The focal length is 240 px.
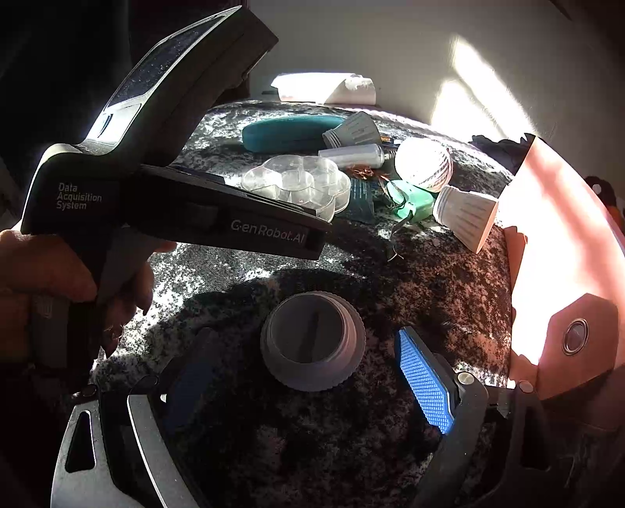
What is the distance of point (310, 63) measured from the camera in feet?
1.771

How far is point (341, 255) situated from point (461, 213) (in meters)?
0.124

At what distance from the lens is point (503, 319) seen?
0.501 feet

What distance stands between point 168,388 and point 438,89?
73.7 cm

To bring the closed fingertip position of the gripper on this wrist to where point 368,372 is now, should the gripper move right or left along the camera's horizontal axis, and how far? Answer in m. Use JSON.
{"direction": "right", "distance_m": 0.036}

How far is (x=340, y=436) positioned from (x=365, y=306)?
87mm

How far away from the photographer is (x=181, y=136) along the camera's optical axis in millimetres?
70

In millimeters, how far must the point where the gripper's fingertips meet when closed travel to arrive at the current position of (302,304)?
15

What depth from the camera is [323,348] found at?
12.2 cm

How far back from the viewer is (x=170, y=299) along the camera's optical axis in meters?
0.150

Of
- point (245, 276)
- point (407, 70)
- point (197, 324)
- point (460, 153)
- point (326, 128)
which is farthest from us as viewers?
point (407, 70)

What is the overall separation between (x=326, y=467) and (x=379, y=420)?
0.133ft

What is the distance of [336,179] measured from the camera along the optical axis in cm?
21.1

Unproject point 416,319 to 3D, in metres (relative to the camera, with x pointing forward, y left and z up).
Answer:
(0.153, -0.077, -0.038)

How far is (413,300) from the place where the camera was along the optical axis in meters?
0.161

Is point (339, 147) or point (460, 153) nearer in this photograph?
point (339, 147)

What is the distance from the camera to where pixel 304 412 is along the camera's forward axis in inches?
4.52

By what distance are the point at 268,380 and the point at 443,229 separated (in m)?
0.212

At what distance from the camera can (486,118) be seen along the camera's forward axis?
408 millimetres

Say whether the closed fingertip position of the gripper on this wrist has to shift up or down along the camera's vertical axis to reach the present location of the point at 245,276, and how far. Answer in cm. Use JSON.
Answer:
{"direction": "up", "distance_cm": 2.8}

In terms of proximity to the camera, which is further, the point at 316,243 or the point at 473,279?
the point at 473,279

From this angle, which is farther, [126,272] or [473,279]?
[473,279]

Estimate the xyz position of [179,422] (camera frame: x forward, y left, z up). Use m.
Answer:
(0.060, 0.044, -0.054)

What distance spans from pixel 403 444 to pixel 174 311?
0.557ft

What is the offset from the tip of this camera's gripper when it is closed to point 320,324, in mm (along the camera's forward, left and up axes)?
(-2, -7, 4)

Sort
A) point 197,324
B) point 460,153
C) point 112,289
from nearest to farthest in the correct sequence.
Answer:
1. point 112,289
2. point 197,324
3. point 460,153

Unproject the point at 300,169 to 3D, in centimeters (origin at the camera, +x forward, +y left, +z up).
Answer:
(22.1, 0.6, 9.2)
